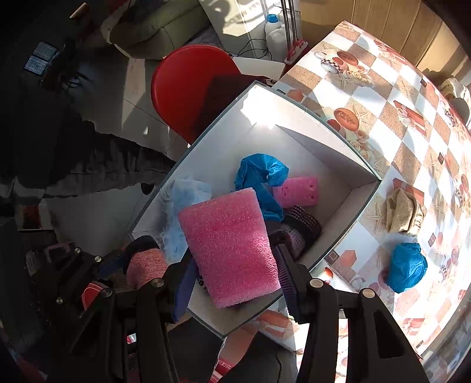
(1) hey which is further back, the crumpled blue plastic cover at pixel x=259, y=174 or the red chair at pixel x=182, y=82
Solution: I think the red chair.
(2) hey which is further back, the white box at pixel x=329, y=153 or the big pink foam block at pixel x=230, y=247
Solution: I think the white box.
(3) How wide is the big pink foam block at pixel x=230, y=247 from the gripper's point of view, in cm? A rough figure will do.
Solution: 5 cm, roughly.
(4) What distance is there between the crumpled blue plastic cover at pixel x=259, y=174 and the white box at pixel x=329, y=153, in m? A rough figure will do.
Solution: Around 0.11 m.
